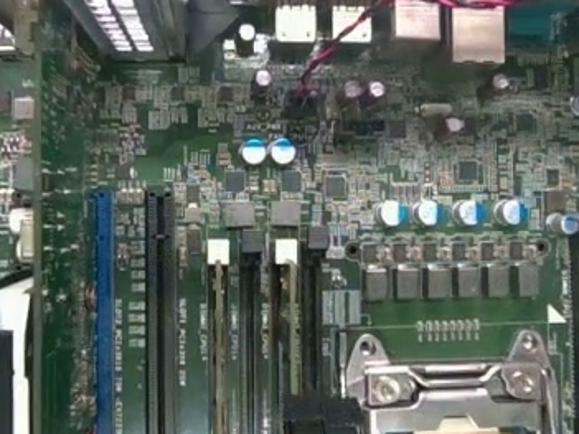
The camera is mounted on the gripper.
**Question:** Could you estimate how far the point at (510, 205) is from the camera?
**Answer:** around 21.8 centimeters

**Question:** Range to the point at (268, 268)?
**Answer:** around 21.4 centimeters

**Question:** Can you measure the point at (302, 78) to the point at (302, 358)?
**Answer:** around 9.1 centimeters

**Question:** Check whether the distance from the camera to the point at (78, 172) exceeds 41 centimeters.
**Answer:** nope

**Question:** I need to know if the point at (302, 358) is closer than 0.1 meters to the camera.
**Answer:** nope

